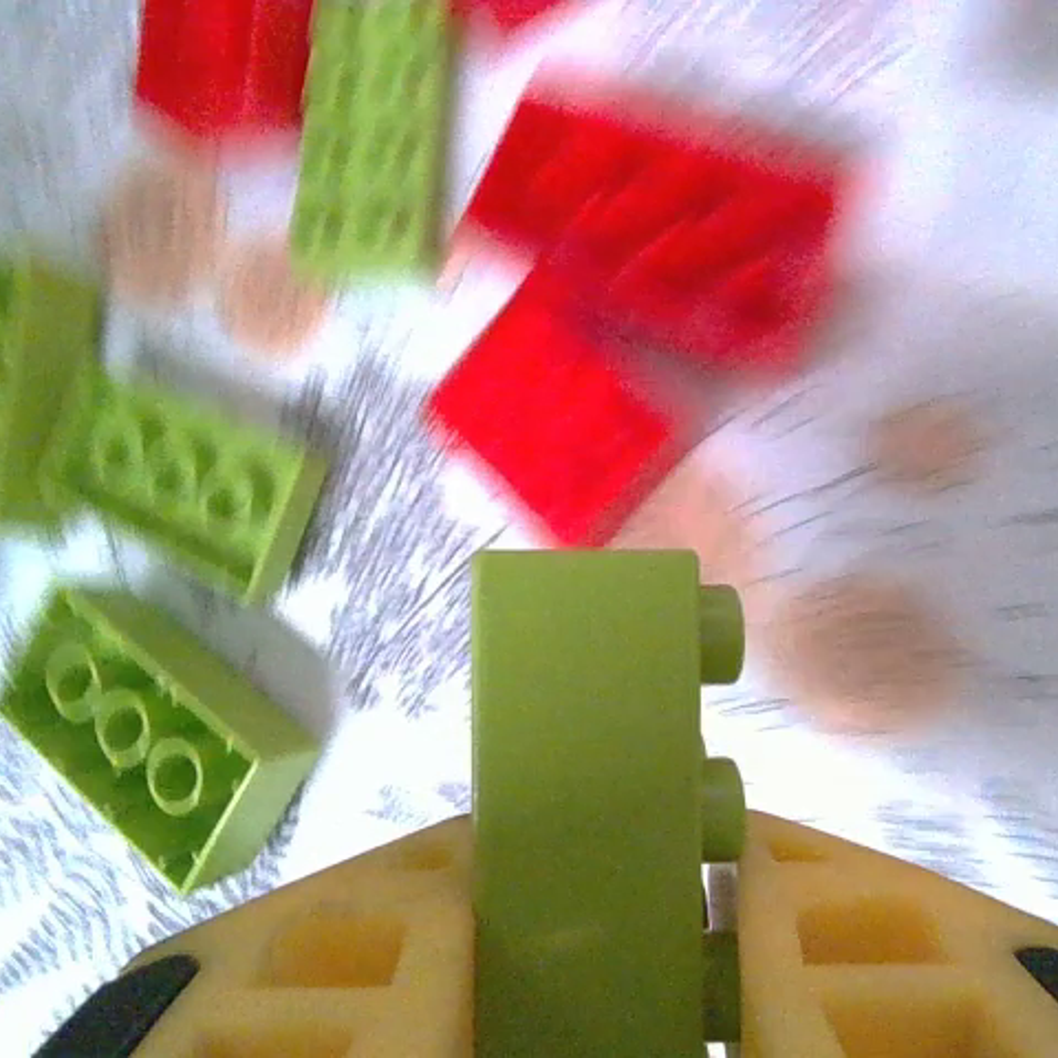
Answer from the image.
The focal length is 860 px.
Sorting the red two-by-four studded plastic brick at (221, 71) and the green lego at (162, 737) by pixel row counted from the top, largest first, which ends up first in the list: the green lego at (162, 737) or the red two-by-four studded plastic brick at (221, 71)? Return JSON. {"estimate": "the green lego"}
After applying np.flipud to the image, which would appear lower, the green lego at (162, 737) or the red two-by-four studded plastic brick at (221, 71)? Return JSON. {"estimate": "the red two-by-four studded plastic brick"}
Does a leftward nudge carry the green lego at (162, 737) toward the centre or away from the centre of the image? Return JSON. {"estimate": "away from the centre"}
